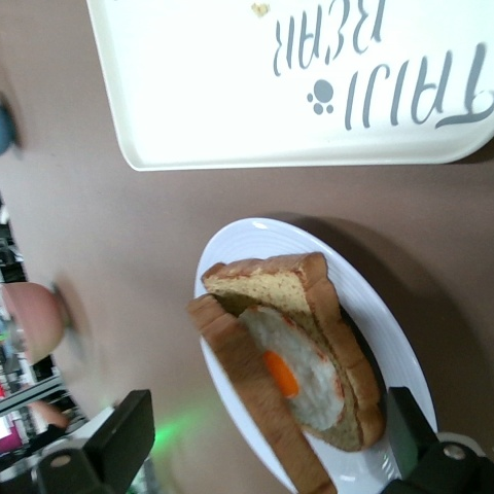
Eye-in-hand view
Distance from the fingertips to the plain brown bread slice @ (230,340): 4.8 cm.
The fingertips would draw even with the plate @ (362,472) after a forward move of 8.2 cm.
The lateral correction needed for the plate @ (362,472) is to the right.
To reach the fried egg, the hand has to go right.
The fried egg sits 23.8 cm from the camera.
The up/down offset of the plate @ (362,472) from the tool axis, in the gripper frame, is 9.6 cm down.
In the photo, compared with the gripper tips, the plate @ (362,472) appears lower.
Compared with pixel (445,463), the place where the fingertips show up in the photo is higher.
